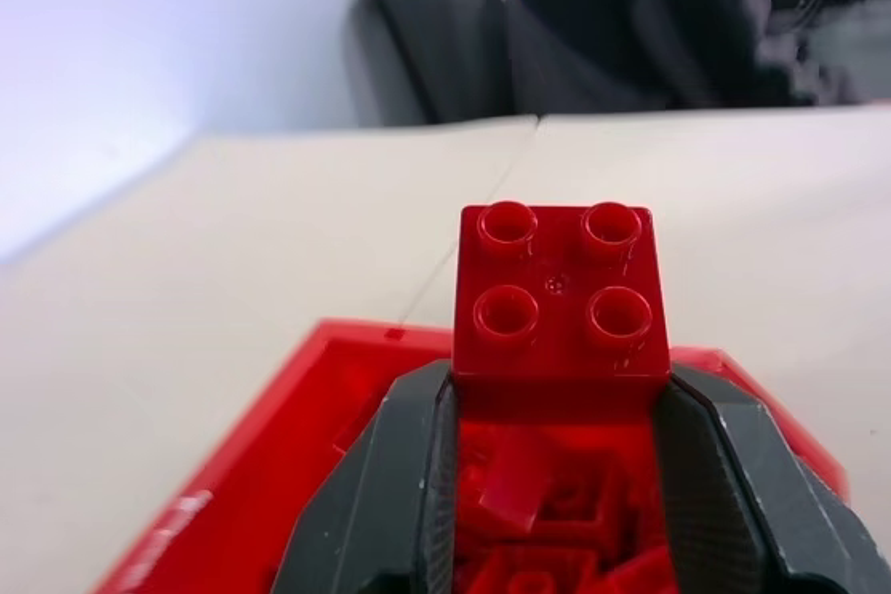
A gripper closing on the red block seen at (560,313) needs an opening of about 3.2 cm.
